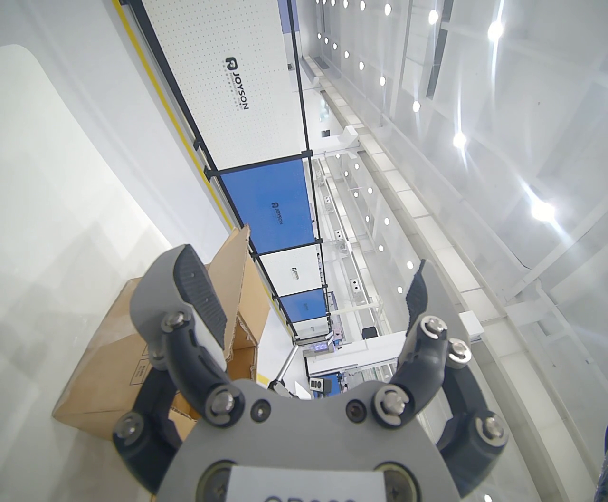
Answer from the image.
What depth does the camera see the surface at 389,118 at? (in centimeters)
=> 975.9 cm
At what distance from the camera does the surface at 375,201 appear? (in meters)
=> 10.638 m
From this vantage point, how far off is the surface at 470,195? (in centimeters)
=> 742.9 cm
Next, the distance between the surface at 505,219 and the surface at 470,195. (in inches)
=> 53.6 in
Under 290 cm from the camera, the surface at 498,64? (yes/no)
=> no
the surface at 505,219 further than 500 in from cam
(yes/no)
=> no
